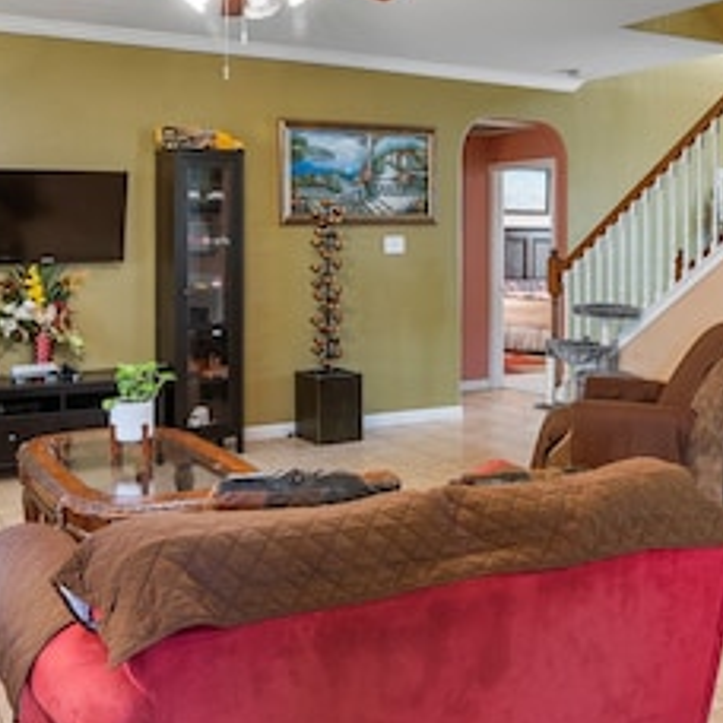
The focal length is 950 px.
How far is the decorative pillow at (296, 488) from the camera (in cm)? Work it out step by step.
Endpoints: (214, 491), (400, 483)
Real size ≈ 38.2 cm
Size in pixels = √((400 − 214)² + (491 − 483)²) = 186 px
Depth = focal length × real size ÷ size in pixels = 950 × 38.2 ÷ 186 = 195.1 cm
